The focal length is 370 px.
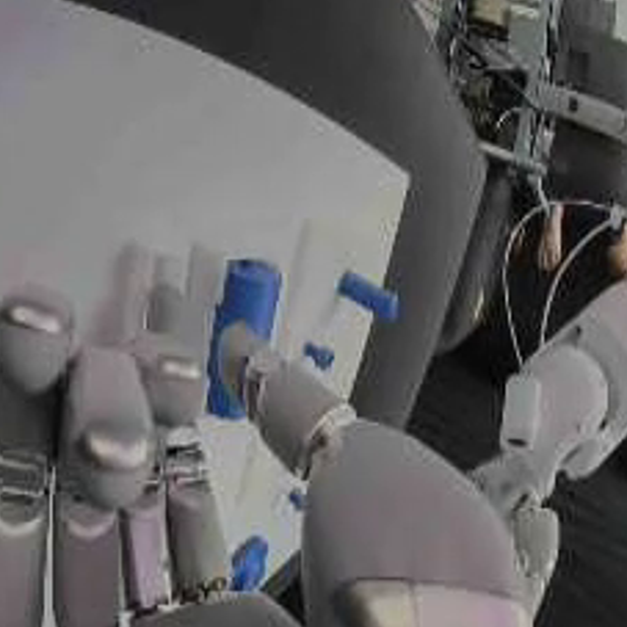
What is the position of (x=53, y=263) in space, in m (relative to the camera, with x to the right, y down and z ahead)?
(-0.088, -0.017, 0.109)

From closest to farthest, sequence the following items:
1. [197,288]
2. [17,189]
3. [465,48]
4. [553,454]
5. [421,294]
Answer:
[17,189], [197,288], [553,454], [421,294], [465,48]

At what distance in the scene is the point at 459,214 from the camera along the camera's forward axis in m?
0.596

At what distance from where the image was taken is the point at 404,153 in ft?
1.087

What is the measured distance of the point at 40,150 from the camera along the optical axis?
9.4 cm

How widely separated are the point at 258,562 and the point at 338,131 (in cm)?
29.3

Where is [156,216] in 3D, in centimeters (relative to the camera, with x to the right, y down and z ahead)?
(-6.2, -3.3, 14.0)

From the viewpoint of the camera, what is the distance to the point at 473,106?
146.4cm

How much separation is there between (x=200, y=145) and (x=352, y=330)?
0.222 metres

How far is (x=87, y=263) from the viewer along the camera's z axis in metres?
0.120

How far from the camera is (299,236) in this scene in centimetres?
22.5

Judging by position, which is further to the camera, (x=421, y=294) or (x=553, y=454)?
(x=421, y=294)

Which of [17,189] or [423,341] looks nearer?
[17,189]

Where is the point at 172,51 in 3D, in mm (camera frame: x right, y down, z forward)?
(-49, -81, 124)

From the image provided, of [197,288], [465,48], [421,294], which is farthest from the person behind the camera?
[465,48]

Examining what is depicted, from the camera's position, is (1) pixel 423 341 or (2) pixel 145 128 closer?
(2) pixel 145 128

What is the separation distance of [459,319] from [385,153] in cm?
142.7

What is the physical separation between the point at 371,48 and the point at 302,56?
0.077 meters

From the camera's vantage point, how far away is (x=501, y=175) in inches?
57.00

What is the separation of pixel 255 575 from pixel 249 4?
0.343 m

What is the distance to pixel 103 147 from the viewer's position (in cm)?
11.3

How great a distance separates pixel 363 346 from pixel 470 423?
2.357m

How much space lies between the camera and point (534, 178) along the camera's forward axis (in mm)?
1226
